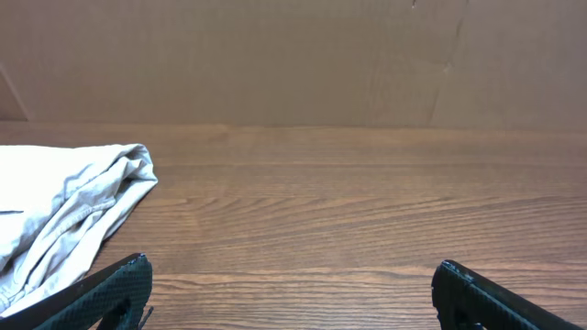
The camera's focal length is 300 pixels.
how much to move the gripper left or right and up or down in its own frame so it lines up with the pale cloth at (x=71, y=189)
0.232 m left and 0.085 m down
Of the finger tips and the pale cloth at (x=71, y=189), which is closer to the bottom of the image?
the finger tips
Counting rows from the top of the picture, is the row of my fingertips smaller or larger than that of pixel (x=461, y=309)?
smaller
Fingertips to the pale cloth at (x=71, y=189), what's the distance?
about 0.314 m
